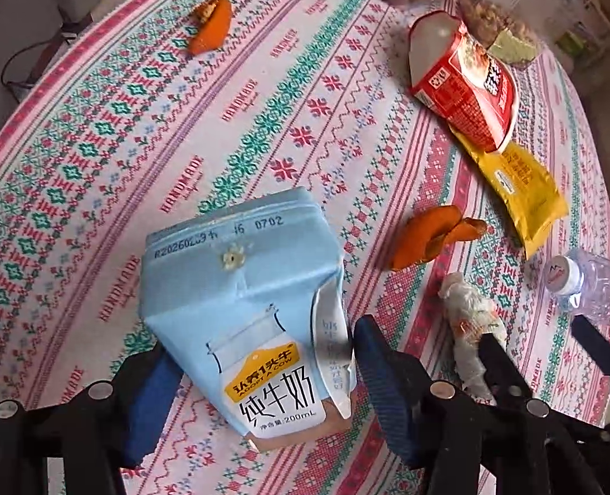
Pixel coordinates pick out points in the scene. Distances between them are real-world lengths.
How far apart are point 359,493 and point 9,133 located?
1.106 ft

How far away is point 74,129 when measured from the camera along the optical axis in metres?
0.179

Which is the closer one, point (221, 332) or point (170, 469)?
point (221, 332)

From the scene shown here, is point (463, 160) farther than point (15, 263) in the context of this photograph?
Yes

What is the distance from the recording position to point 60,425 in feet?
0.188

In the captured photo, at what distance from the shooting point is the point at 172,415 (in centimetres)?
16.1

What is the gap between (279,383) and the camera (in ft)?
0.351

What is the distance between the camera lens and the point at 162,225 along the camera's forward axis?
183 mm

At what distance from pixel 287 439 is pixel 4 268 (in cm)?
18.7

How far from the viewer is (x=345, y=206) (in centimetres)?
21.6

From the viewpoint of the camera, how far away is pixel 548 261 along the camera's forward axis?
0.862 ft

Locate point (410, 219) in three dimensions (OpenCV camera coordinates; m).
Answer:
(0.073, -0.019, 0.230)

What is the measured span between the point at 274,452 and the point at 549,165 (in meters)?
0.372

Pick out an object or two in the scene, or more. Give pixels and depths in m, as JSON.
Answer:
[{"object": "patterned tablecloth", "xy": [101, 149], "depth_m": 0.182}]

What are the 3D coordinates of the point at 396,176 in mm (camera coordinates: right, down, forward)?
(65, -50, 232)

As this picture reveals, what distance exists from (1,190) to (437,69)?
1.054 ft

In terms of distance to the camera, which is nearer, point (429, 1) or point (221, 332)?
point (221, 332)

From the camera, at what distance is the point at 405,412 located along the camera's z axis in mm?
73
